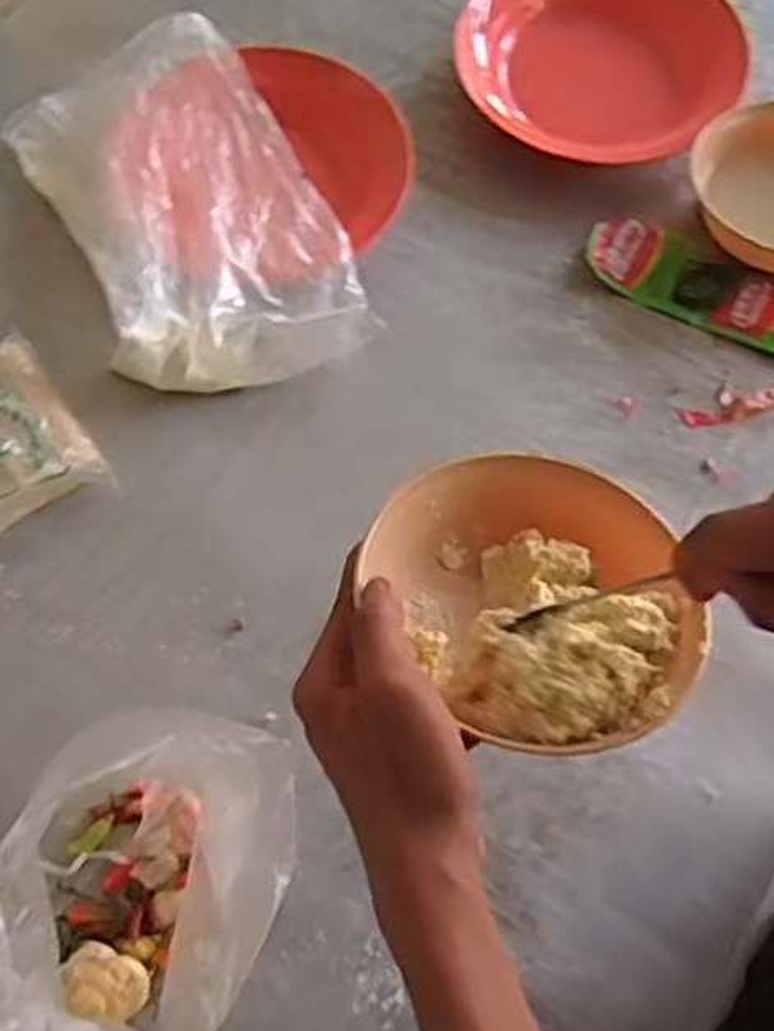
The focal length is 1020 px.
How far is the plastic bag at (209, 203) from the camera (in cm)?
70.6
